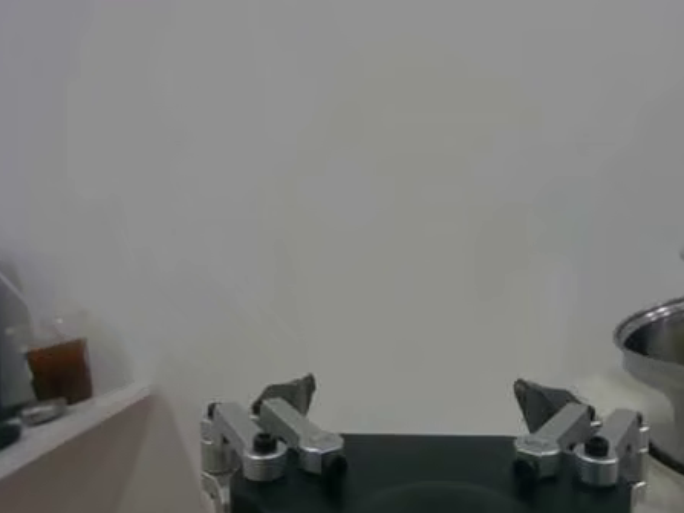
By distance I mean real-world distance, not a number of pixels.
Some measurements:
point column 511, row 377 → point column 48, row 187 length:
71.5 centimeters
lens-to-point column 485, row 29 distance:
64.0 centimeters
camera depth of point column 48, row 187:
77.2 centimeters
measured distance point column 348, row 74 to point column 140, row 92:
29.4 centimeters
point column 485, row 29 to point column 95, row 239 straight line:
61.7 centimeters
point column 95, row 239 range from camera:
76.6 centimeters
point column 314, row 118 observed depth:
69.2 centimeters
point column 511, row 377 camera range:
67.5 centimeters
